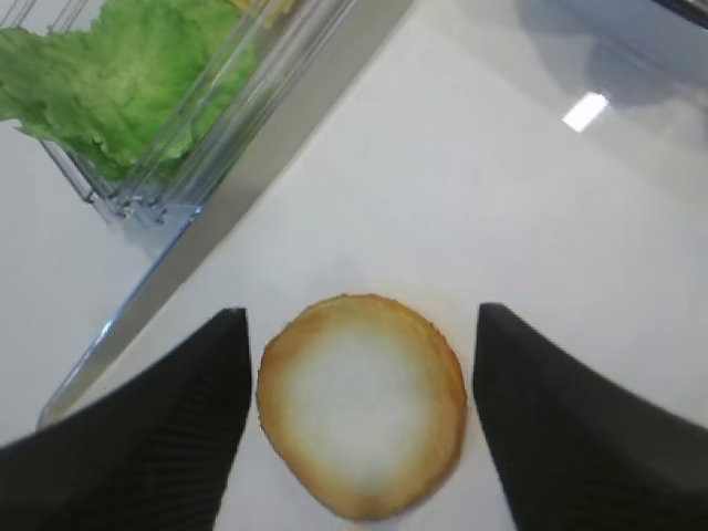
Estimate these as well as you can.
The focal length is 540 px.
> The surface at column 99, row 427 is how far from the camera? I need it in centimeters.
The depth is 7.0 centimeters.
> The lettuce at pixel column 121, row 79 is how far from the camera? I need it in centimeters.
The depth is 26.0 centimeters.
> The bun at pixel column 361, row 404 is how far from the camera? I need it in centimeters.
The depth is 24.3 centimeters.
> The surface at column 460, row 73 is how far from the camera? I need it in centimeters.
The depth is 25.6 centimeters.
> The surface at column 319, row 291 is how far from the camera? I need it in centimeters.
The depth is 27.2 centimeters.
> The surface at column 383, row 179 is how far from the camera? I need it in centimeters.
The depth is 26.5 centimeters.
